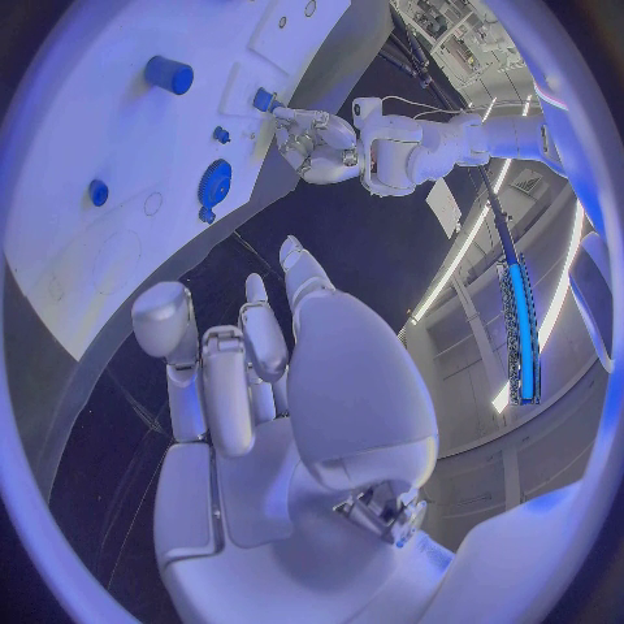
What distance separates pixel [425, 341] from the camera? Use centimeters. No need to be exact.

247

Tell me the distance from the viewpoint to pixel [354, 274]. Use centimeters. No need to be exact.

105

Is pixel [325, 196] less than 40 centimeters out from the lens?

No.

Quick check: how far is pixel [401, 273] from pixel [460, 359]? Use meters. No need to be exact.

2.41

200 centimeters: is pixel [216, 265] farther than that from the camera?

No.

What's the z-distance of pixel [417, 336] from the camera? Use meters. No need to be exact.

2.43

